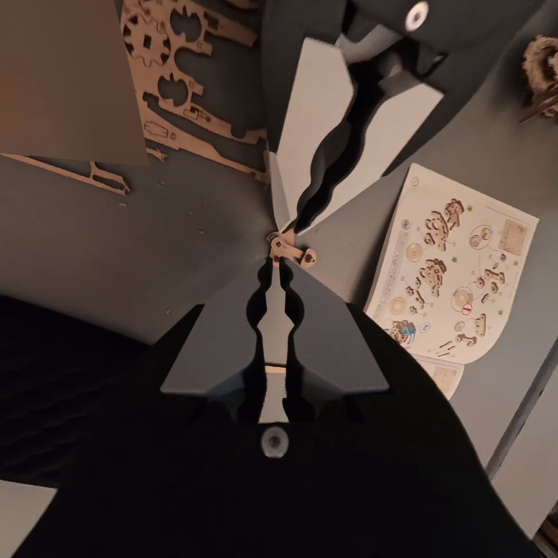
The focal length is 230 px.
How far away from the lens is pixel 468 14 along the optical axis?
0.07 metres

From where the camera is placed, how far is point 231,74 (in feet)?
0.47

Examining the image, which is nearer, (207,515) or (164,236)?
(207,515)

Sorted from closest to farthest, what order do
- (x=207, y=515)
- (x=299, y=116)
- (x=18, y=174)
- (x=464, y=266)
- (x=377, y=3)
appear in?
(x=207, y=515) < (x=377, y=3) < (x=299, y=116) < (x=18, y=174) < (x=464, y=266)

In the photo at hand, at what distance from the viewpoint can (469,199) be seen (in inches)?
7.54

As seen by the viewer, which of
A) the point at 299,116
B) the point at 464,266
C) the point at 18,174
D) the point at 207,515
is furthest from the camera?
the point at 464,266

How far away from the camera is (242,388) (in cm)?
7.0

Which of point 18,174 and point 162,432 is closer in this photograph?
point 162,432

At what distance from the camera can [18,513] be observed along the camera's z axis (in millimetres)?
194

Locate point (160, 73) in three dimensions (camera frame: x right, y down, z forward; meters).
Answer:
(-0.068, -0.117, 0.134)

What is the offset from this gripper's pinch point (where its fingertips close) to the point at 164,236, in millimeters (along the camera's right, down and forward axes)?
(-77, -16, 7)

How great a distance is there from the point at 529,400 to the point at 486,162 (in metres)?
0.28

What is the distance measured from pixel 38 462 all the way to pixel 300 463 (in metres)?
0.23

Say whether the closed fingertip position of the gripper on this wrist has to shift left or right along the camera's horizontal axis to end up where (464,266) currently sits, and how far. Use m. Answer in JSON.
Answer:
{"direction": "right", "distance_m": 0.159}

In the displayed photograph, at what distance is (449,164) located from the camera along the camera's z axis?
18.2cm

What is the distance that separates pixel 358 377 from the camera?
6.8cm

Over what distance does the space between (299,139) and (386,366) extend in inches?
3.87

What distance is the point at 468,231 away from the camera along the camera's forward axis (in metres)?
0.20

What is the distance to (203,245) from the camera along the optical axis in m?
0.17

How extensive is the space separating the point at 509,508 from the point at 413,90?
538 millimetres

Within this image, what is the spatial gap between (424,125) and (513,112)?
147mm

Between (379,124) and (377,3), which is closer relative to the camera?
(377,3)

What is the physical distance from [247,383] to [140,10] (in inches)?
7.67

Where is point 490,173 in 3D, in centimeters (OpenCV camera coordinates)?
(17.2, -8.5, 19.0)

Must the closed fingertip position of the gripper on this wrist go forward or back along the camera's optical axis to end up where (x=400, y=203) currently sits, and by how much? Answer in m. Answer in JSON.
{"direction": "forward", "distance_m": 0.027}

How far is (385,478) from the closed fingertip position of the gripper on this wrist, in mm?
122

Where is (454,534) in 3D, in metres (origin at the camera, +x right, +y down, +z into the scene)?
(0.029, 0.042, 0.039)
